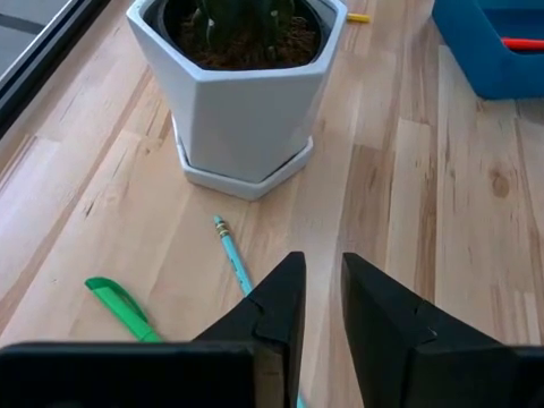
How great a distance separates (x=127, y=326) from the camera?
0.268 meters

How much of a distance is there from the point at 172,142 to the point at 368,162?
0.192 metres

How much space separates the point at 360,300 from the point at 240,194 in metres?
0.250

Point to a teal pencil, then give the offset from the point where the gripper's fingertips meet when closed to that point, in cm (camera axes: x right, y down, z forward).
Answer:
[231, 252], offset (-4.9, 1.9, 19.2)

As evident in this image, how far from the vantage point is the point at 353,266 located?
0.303 ft

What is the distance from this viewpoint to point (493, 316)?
29.1cm

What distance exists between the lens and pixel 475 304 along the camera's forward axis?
0.967ft

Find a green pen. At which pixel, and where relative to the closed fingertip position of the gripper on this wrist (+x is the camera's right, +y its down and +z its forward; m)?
[120,306], offset (-0.127, 0.055, 0.164)

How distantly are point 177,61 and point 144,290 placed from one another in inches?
6.77

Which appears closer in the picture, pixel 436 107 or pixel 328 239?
pixel 328 239

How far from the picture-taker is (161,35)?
23.2 cm

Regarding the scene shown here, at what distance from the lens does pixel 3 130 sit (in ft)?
1.162

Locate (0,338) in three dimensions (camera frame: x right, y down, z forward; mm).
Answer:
(-191, 95, 268)

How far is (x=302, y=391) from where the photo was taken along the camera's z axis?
0.851 feet

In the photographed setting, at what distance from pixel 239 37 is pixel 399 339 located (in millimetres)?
219

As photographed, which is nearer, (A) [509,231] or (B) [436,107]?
(A) [509,231]

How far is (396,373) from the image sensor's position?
64 mm

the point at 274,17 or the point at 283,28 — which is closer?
the point at 274,17

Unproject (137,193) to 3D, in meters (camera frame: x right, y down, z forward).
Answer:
(-0.117, -0.009, 0.330)
